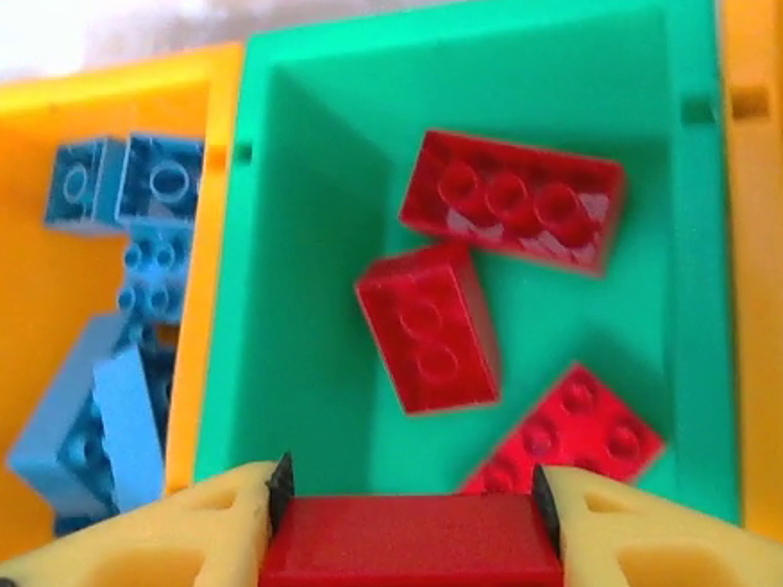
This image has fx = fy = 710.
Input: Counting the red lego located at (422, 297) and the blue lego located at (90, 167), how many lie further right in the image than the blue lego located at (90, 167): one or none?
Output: One.
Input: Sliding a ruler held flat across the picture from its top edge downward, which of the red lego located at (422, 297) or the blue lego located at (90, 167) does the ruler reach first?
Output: The blue lego.
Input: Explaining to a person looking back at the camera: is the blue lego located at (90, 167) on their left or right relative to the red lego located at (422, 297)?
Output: Right.
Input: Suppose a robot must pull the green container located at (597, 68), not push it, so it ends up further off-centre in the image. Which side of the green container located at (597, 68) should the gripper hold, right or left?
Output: Right.
